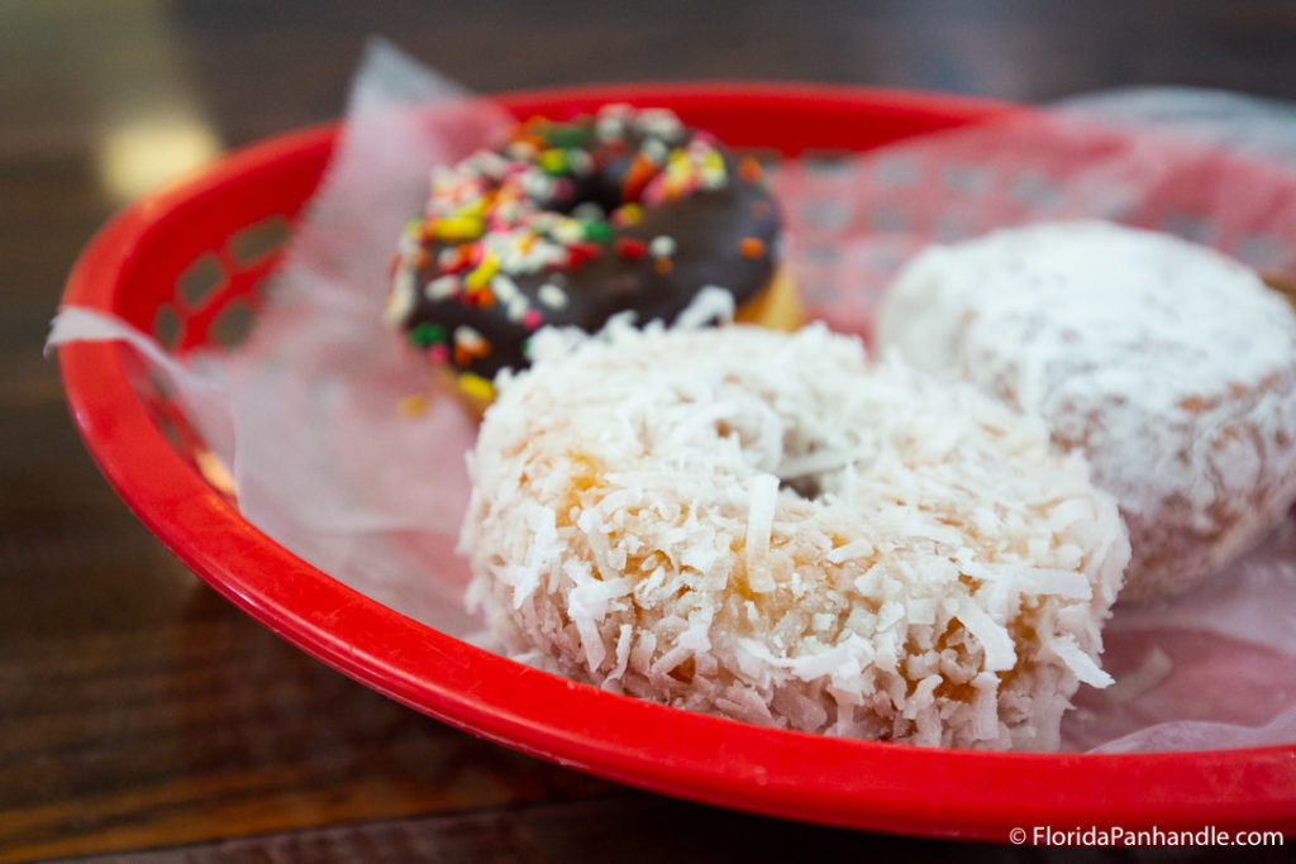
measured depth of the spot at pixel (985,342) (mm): 228
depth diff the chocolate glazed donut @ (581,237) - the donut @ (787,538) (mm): 73
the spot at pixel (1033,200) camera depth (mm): 309
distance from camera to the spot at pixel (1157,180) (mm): 298
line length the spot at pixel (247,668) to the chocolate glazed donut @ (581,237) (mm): 93
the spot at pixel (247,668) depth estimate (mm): 211
